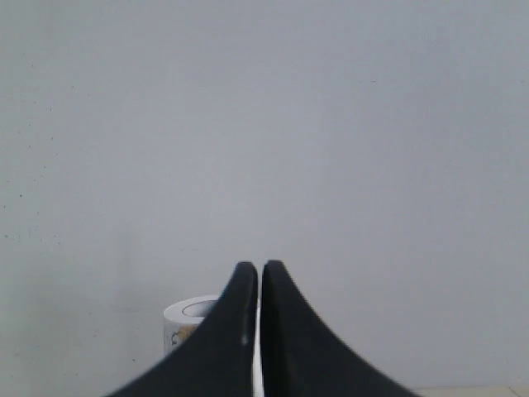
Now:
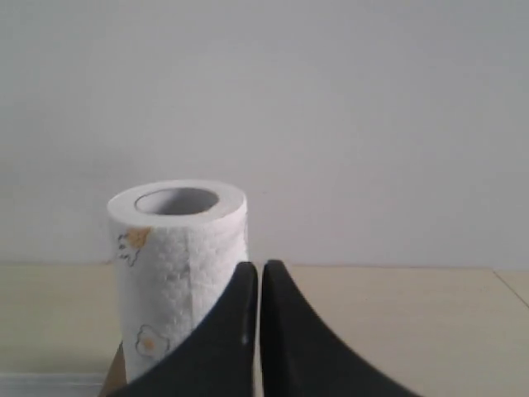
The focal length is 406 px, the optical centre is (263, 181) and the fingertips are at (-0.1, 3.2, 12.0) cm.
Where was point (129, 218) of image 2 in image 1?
[180, 320]
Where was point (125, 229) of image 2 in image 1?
[177, 328]
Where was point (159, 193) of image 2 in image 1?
[200, 304]
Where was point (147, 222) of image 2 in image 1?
[194, 321]
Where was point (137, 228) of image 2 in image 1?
[186, 326]
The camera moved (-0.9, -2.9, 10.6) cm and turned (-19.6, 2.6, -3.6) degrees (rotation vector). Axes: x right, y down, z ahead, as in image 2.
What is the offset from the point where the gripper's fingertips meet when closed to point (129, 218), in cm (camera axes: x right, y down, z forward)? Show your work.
Match in image 1: (180, 320)
Lens distortion: small
Corrected for the turn = (180, 320) rotated by (19.6, -2.6, 3.6) degrees = (161, 171)
Parallax in y = 171 - 218 = -47 px
Pixels from centre = 171 - 181 = -10 px
Depth = (focal length * move down - pixels from centre * move ahead) / parallax = (406 * (-2.9) - (-10) * 10.6) / (-47) = (-1177.4 - (-106)) / (-47) = -1071.4 / (-47) = 22.8 cm
Right of the camera = (x - centre x) * depth / focal length = (129 - 263) * 22.8 / 406 = -7.5 cm
Down from the camera = (y - centre y) * depth / focal length = (218 - 181) * 22.8 / 406 = 2.1 cm
From the fingertips = (right, down, depth) - fingertips = (-7.5, 2.1, 22.8) - (-0.1, 3.2, 12.0) = (-7.4, -1.1, 10.8) cm
If I closed now, would that point be between the fingertips? no
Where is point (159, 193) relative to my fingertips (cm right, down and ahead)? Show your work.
Match in image 1: (200, 304)
Lens distortion: small
Corrected for the turn = (200, 304) rotated by (19.6, -2.6, 3.6) degrees = (181, 157)
Parallax in y = 157 - 193 = -36 px
Pixels from centre = 157 - 181 = -24 px
Depth = (focal length * move down - pixels from centre * move ahead) / parallax = (406 * (-2.9) - (-24) * 10.6) / (-36) = (-1177.4 - (-254.4)) / (-36) = -923 / (-36) = 25.6 cm
Right of the camera = (x - centre x) * depth / focal length = (159 - 263) * 25.6 / 406 = -6.6 cm
Down from the camera = (y - centre y) * depth / focal length = (193 - 181) * 25.6 / 406 = 0.8 cm
From the fingertips = (right, down, depth) - fingertips = (-6.6, 0.8, 25.6) - (-0.1, 3.2, 12.0) = (-6.5, -2.4, 13.6) cm
If I closed now, would that point be between the fingertips? no
